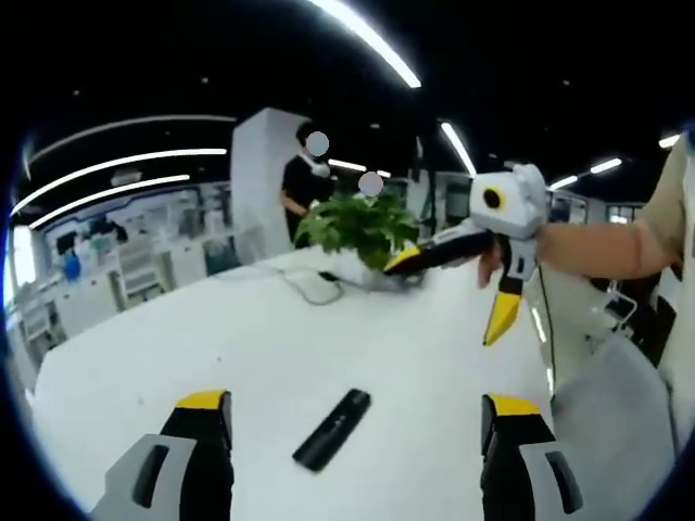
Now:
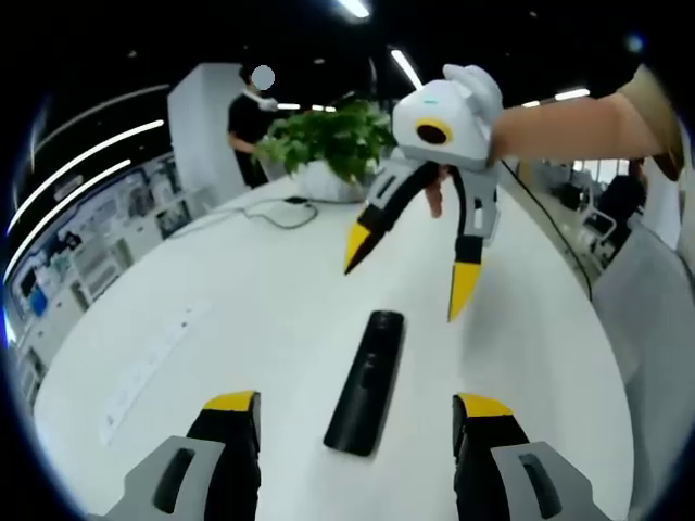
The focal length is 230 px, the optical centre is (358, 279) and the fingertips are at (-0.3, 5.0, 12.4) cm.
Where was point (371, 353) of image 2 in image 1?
[341, 415]
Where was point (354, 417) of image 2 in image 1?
[317, 448]
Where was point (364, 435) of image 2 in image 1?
[318, 459]
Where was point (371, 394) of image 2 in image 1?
[331, 438]
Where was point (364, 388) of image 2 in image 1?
[328, 433]
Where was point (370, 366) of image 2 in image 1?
[337, 422]
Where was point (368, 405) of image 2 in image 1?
[328, 444]
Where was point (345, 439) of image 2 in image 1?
[308, 458]
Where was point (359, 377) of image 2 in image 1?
[327, 427]
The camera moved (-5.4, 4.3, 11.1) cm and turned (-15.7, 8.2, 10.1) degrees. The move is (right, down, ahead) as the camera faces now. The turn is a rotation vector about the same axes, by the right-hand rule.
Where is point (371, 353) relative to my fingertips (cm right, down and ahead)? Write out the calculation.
Match in image 1: (341, 415)
Lens distortion: noticeable, but triangulation still works here
With the camera's turn undone = (341, 415) rotated by (15.7, -8.2, -10.1) degrees = (328, 345)
Disparity in x = 328 - 371 = -43 px
Pixels from centre = 328 - 358 = -30 px
Depth = (focal length * move right - pixels from centre * move ahead) / disparity = (230 * (-5.4) - (-30) * 11.1) / (-43) = (-1242 - (-333)) / (-43) = -909 / (-43) = 21.1 cm
Right of the camera ≈ 1.2 cm
Down from the camera ≈ 7.0 cm
From the fingertips = (right, down, depth) - fingertips = (1.2, 7.0, 21.1) - (-0.3, 5.0, 12.4) = (1.5, 2.0, 8.7) cm
Would closing now pinch that exact spot? no
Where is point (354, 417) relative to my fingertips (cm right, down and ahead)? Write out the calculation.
Match in image 1: (317, 448)
Lens distortion: too large to triangulate
Depth by eye ≈ 16.0 cm
Right of the camera ≈ -0.3 cm
Down from the camera ≈ 11.0 cm
From the fingertips = (right, down, depth) - fingertips = (-0.3, 11.0, 16.0) - (-0.3, 5.0, 12.4) = (0.0, 6.0, 3.6) cm
Would closing now pinch that exact spot? no
